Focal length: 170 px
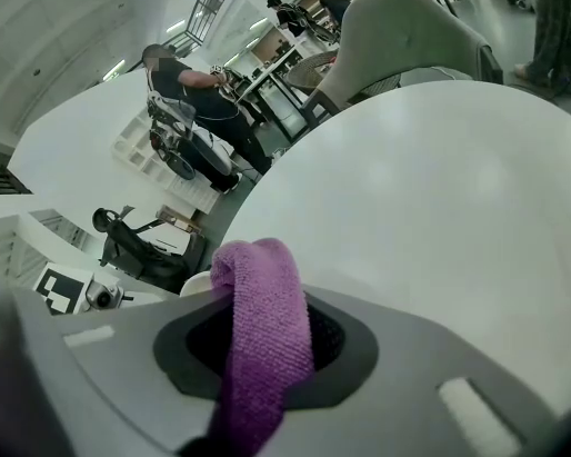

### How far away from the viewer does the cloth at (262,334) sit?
7cm

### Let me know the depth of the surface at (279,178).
25cm

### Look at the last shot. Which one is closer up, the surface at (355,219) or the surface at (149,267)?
the surface at (355,219)

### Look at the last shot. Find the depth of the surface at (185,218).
256cm

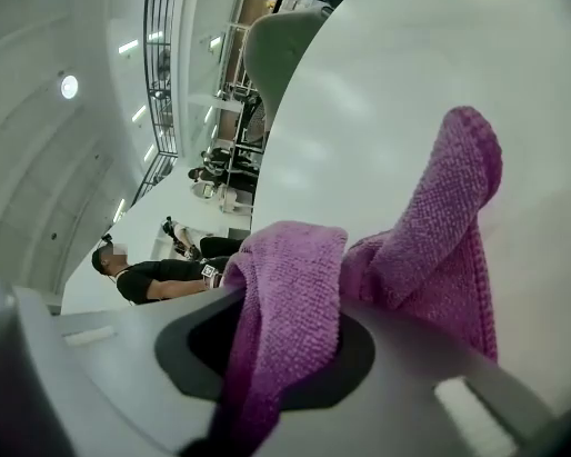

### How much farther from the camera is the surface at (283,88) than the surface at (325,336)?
43cm

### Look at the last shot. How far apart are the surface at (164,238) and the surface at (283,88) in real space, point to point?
327cm

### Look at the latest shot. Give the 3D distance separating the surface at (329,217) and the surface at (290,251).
7cm

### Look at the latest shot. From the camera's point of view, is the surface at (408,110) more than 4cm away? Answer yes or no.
yes

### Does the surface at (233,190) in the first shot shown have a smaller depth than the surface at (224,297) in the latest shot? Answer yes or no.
no

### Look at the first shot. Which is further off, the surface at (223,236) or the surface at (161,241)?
the surface at (223,236)

